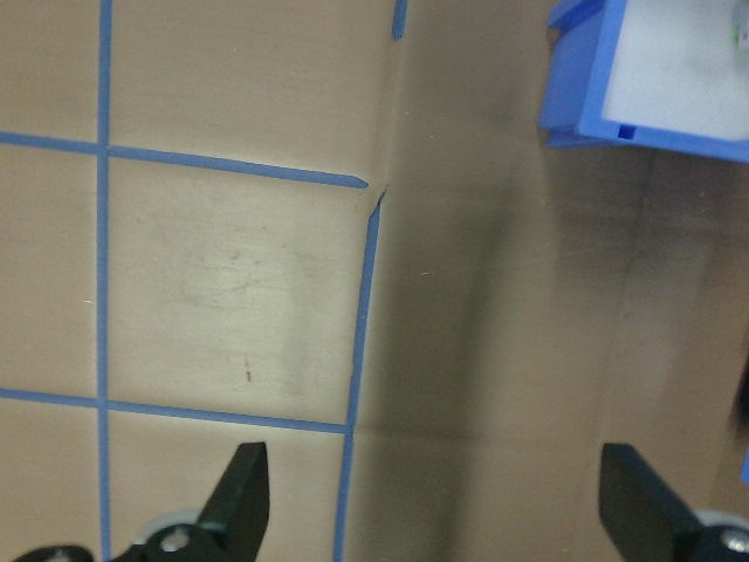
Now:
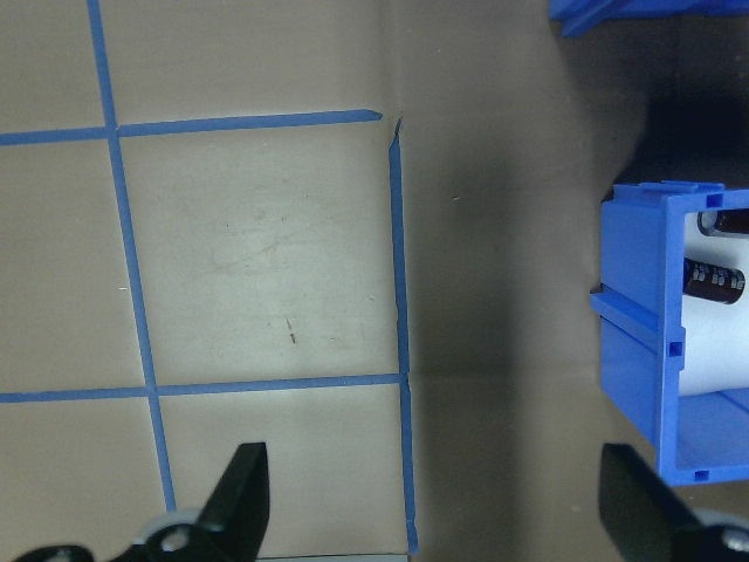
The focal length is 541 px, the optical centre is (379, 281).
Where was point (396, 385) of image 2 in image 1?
[341, 436]
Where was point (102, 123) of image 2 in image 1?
[94, 139]
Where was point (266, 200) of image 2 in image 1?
[244, 243]
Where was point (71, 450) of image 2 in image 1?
[11, 446]
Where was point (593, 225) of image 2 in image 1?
[547, 319]
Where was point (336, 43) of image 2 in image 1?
[336, 110]
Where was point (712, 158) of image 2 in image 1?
[664, 278]
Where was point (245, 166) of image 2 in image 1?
[229, 208]
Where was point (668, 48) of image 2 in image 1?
[643, 172]
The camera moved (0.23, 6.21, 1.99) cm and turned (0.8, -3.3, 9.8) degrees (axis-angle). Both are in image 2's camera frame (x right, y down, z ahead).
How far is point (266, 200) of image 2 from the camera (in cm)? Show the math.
Match in image 1: (244, 243)
Lens distortion: small
With the camera's turn undone = (244, 243) rotated by (-0.8, 3.3, -9.8) degrees = (273, 272)
Shift in y = 272 − 200 = 72 px
Pixels from centre = 272 − 281 = -9 px
Depth = (focal length × move down − pixels from centre × move ahead) / shift = (541 × 6.21 − (-9) × 1.99) / 72 = (3359.61 − (-17.91)) / 72 = 3377.52 / 72 = 46.9 cm
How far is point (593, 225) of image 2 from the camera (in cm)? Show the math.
Match in image 1: (547, 319)
Lens distortion: small
With the camera's turn undone = (547, 319) rotated by (-0.8, 3.3, -9.8) degrees = (587, 295)
Shift in y = 295 − 225 = 70 px
Pixels from centre = 295 − 281 = 14 px
Depth = (focal length × move down − pixels from centre × move ahead) / shift = (541 × 6.21 − 14 × 1.99) / 70 = (3359.61 − 27.86) / 70 = 3331.75 / 70 = 47.6 cm
